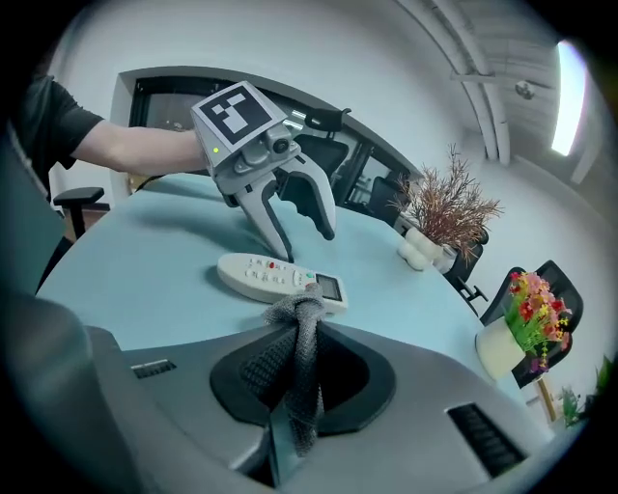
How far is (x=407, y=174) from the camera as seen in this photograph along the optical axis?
2.15m

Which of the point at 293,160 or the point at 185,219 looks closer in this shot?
the point at 293,160

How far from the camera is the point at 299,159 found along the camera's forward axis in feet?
0.55

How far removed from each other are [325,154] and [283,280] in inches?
41.81

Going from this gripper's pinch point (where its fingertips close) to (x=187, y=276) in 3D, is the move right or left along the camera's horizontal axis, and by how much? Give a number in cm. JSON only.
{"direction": "left", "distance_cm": 12.2}

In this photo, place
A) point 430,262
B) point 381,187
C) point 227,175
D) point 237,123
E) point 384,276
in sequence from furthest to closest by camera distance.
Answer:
point 381,187 > point 430,262 > point 384,276 > point 227,175 > point 237,123

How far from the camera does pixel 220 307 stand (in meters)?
0.12

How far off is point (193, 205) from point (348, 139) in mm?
2164

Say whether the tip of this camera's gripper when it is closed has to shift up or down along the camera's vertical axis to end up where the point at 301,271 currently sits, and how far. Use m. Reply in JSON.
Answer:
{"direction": "up", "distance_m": 0.027}

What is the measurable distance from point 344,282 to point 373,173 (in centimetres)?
244.3

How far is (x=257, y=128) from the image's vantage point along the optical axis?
0.390 ft

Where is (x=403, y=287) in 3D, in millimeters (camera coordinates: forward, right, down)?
(257, 190, 77)

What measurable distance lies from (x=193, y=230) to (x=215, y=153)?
133 mm

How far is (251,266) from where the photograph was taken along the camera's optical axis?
14.5 centimetres

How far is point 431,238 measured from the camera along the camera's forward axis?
12.06 inches

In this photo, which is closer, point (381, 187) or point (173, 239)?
point (173, 239)

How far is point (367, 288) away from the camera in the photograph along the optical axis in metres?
0.21

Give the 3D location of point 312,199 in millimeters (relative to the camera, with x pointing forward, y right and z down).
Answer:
(190, 6, -67)

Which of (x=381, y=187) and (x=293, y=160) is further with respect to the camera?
(x=381, y=187)

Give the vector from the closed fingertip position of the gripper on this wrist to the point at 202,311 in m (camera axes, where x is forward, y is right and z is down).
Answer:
(0.003, -0.089, 0.004)

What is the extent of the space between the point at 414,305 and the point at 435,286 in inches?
7.40

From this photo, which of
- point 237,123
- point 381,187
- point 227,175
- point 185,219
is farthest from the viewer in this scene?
point 381,187

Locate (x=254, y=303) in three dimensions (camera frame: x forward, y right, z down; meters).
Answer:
(0.137, -0.054, 0.055)

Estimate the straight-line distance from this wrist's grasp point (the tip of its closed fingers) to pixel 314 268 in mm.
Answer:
108

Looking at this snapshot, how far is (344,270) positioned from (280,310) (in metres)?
0.15

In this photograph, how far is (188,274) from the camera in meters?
0.13

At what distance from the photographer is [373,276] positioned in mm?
251
